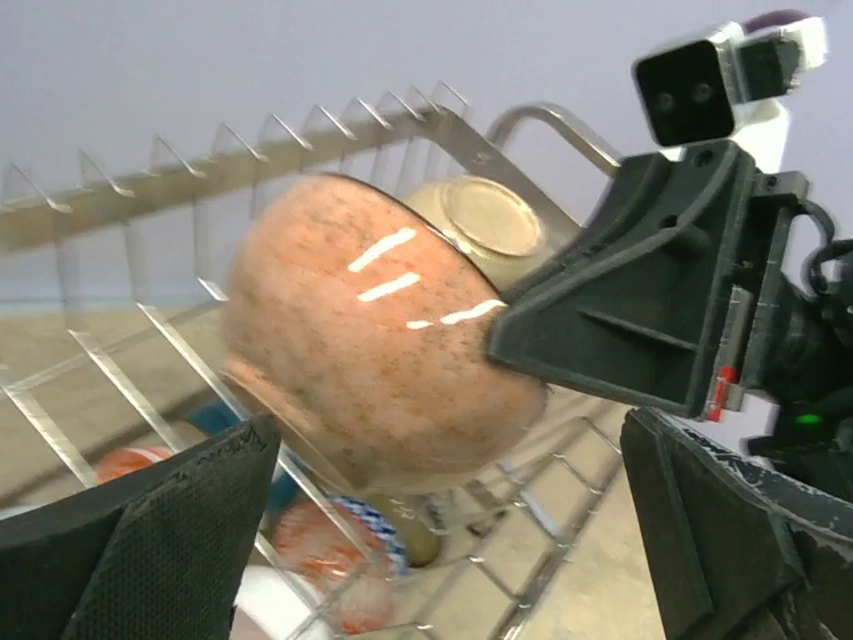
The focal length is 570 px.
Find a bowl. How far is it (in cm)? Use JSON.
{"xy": [361, 307], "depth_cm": 16.0}
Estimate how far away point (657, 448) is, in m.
0.13
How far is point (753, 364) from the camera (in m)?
0.20
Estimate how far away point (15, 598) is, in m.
0.07
